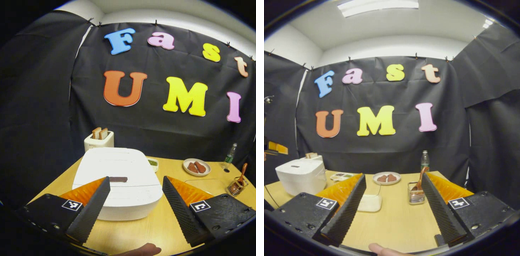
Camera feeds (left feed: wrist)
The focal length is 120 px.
Depth reading at point (231, 112)?
Options: 24 in | 5 in | 2 in | 11 in
24 in
How far into the scene is point (204, 135), counting from the camera?
Options: 28 in | 46 in
28 in
Depth estimate for point (96, 70), please.
Options: 29 in | 13 in | 6 in
29 in
